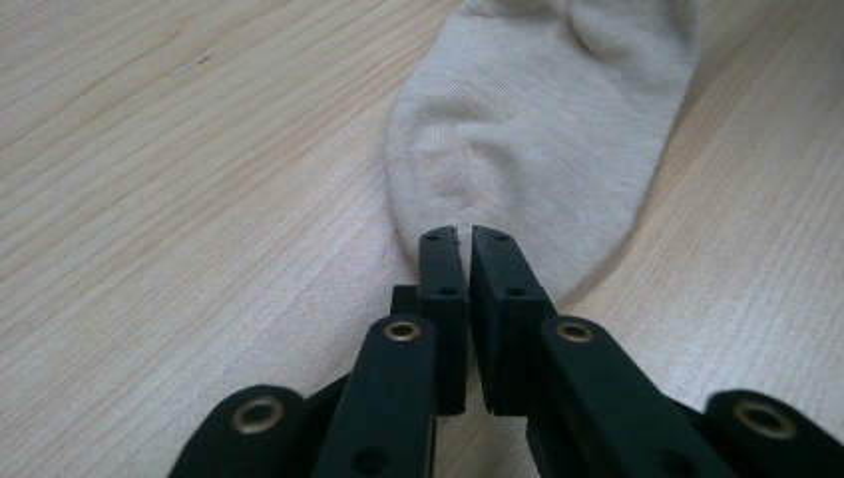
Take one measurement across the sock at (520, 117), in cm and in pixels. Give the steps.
True size ≈ 7.8 cm
Edges: (408, 82), (657, 160)
Size in pixels = √((657 − 408)² + (160 − 82)²) = 261 px
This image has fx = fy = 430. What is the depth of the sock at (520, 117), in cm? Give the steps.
Distance from the camera = focal length × true size ÷ size in pixels = 430 × 7.8 ÷ 261 = 12.9 cm
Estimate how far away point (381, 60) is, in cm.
15.5
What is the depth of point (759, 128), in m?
0.14
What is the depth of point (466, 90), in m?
0.13
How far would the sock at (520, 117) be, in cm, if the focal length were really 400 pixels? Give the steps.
Distance from the camera = focal length × true size ÷ size in pixels = 400 × 7.8 ÷ 261 = 12.0 cm
